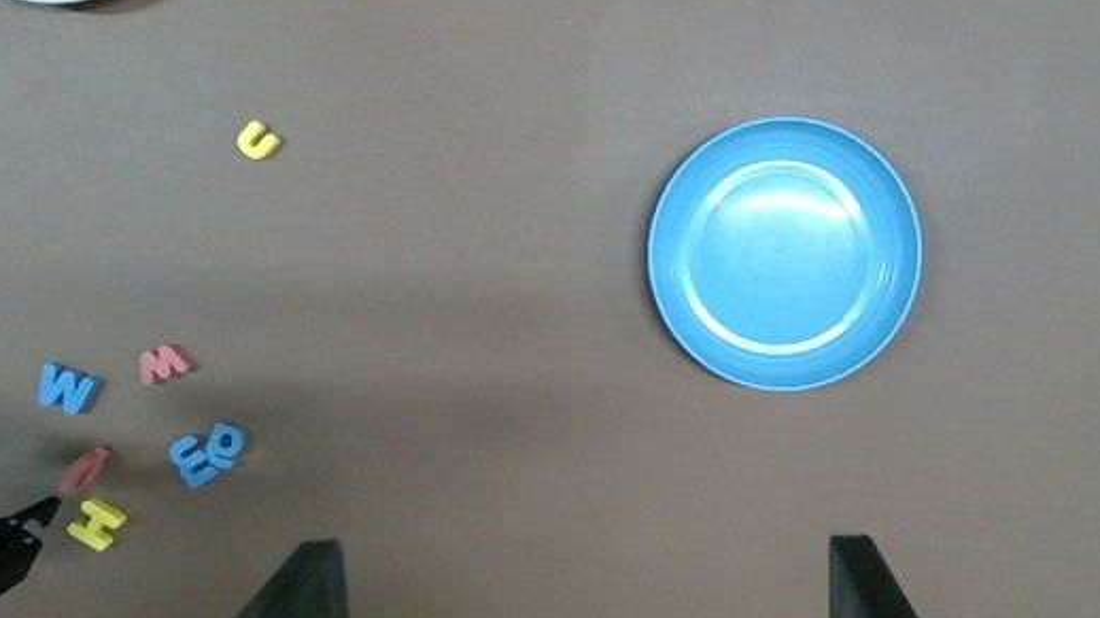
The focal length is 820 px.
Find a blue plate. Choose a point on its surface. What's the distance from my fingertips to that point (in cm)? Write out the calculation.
Where the fingertips would meet: pixel (589, 549), depth ≈ 16.4 cm
Blue plate: pixel (788, 234), depth ≈ 60.8 cm
Forward = object depth - fingertip depth = 60.8 - 16.4 = 44.4 cm
Right of the fingertips ≈ 11.8 cm
Down from the fingertips ≈ -7.1 cm
Total distance = sqrt(forward^2 + right^2 + down^2) = sqrt(44.4^2 + 11.8^2 + (-7.1)^2) = 46.5 cm
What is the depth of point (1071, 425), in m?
0.62
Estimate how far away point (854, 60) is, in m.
0.61
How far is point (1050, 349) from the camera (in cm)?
61.9
